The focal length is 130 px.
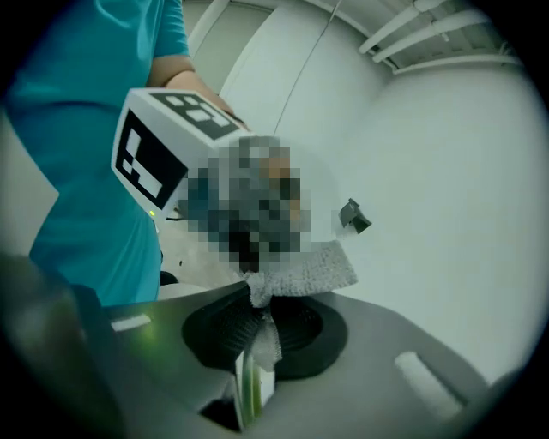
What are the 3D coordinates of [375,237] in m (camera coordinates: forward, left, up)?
(0.554, -0.525, -0.100)

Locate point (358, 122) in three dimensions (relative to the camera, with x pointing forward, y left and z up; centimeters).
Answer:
(112.7, -100.2, 109.7)

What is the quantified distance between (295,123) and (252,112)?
0.512 meters

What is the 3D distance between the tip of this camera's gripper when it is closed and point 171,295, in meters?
0.671

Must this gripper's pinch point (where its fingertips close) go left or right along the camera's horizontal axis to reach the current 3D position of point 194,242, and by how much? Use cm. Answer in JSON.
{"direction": "left", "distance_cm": 74.8}

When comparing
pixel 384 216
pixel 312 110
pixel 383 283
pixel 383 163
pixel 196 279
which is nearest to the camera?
pixel 383 283

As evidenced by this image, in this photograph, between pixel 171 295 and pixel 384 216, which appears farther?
pixel 384 216

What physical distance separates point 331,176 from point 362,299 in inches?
43.72

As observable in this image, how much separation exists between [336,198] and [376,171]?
36.5cm

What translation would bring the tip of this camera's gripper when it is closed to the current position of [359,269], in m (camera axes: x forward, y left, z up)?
(0.443, -0.445, -0.208)

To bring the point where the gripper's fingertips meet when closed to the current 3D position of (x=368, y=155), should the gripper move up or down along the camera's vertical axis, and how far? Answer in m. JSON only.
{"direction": "up", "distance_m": 0.542}

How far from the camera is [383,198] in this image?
59.4cm

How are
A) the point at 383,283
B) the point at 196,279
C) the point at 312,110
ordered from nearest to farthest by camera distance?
the point at 383,283
the point at 196,279
the point at 312,110

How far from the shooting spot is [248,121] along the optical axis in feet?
4.342

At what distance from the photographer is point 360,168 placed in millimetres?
865

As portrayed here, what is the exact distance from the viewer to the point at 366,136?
92.7 cm

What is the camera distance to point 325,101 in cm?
107.9

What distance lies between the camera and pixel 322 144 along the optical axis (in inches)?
53.39

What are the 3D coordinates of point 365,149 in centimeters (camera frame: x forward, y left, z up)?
(87.9, -79.0, 57.1)

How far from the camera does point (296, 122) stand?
127.0cm

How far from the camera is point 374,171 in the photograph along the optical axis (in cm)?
72.1

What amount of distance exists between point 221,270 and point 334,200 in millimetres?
1185

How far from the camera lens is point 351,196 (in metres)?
0.847

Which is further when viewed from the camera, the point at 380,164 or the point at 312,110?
the point at 312,110

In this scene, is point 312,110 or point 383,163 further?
point 312,110

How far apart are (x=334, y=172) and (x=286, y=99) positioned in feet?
3.182

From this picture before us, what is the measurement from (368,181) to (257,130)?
130.9cm
